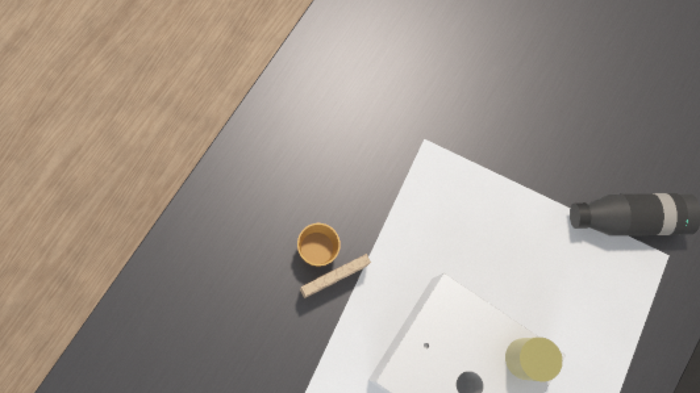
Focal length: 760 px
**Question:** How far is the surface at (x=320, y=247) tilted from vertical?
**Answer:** 90°

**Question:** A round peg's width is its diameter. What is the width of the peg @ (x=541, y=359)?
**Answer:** 1.7 inches

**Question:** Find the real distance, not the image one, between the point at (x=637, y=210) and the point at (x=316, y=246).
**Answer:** 14.4 inches

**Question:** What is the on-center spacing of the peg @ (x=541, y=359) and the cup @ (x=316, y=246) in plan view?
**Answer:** 9.7 inches

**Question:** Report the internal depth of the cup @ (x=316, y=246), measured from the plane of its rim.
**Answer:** 1.4 inches

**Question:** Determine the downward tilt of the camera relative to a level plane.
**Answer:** 77°

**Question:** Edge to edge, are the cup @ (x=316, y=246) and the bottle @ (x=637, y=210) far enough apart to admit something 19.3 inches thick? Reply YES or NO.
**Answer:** NO

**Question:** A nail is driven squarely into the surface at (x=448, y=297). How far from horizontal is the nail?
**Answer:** 90°

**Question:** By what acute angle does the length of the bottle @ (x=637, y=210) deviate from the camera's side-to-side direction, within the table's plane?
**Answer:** 2°

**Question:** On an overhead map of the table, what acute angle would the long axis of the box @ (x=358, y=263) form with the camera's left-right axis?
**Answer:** 28°

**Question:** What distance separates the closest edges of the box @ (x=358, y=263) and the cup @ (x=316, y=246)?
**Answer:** 0.4 inches

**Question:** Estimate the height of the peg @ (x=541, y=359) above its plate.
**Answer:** 1.9 inches

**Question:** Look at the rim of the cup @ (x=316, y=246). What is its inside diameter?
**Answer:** 1.8 inches

